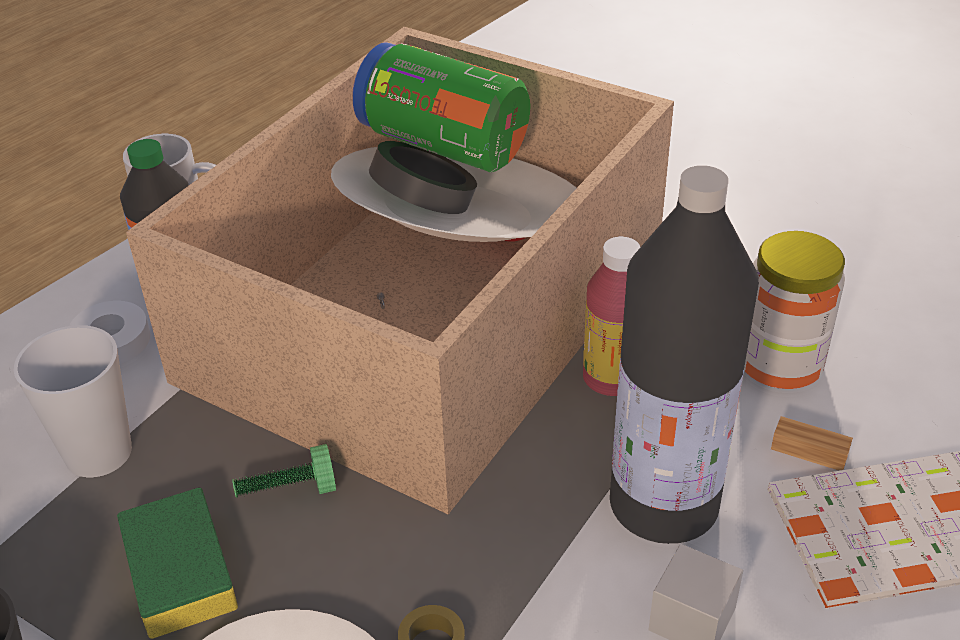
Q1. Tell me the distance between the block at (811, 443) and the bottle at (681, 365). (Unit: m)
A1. 0.233

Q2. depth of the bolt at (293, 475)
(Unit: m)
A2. 0.945

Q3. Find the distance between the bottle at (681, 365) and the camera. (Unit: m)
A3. 0.790

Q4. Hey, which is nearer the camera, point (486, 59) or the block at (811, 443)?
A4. block at (811, 443)

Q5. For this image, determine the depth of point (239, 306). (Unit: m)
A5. 0.925

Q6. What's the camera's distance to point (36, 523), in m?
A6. 0.944

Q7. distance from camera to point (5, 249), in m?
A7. 2.539

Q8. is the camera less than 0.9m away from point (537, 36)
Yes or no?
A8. No

